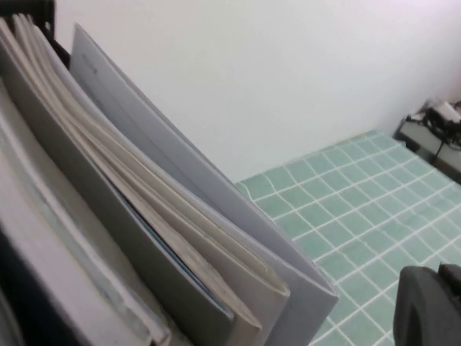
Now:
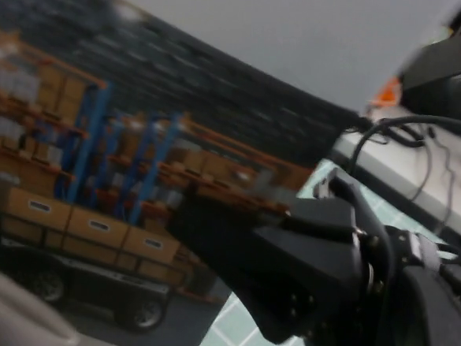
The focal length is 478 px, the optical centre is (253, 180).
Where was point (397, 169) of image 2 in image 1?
out of view
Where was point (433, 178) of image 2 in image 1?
out of view
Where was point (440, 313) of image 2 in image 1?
on the gripper
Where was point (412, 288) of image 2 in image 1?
on the gripper
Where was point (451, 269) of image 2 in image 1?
on the gripper
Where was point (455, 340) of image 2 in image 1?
on the gripper
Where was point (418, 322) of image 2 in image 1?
on the gripper
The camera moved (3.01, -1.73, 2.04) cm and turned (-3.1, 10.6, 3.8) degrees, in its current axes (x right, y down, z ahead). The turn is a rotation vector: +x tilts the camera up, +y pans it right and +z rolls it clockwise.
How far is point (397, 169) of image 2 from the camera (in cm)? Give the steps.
In image 1: out of view, so can't triangulate
Estimated depth ≈ 74.9 cm
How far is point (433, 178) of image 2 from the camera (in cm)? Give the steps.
In image 1: out of view, so can't triangulate
Estimated depth ≈ 77.6 cm
